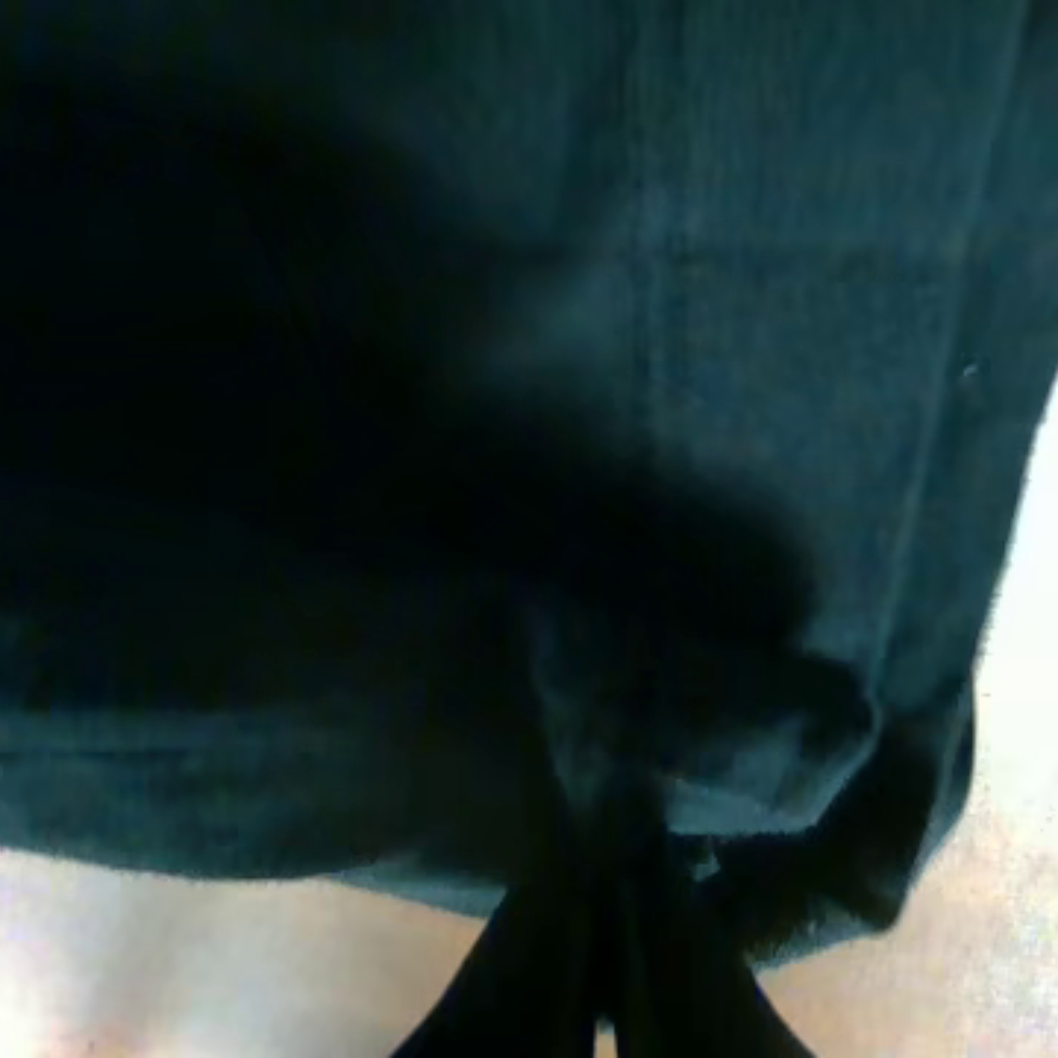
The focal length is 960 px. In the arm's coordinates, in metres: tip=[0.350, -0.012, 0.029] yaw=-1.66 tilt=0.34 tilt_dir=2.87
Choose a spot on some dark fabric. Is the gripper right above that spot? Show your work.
Dark fabric: pixel (362, 386)
Going straight down, the gripper lands at: (621, 651)
Gap right in the picture ≈ -0.029 m
Gap up in the picture ≈ 0.032 m
Picture right, in the arm's axes = (cos(yaw), sin(yaw)) = (cos(-1.66), sin(-1.66)) = (-0.089, -0.996)
Picture up, in the arm's axes = (-sin(yaw), cos(yaw)) = (0.996, -0.089)
Move = gap right × picture right + gap up × picture up = -0.029 × (-0.089, -0.996) + 0.032 × (0.996, -0.089) = (0.034, 0.026) m
Target = tip + move = (0.350, -0.012) + (0.034, 0.026) = (0.384, 0.014) m
Length of the move = √(0.034² + 0.026²) = 0.043 m
Lined up (within 0.02 m)? 0.043 ≥ 0.02, so no
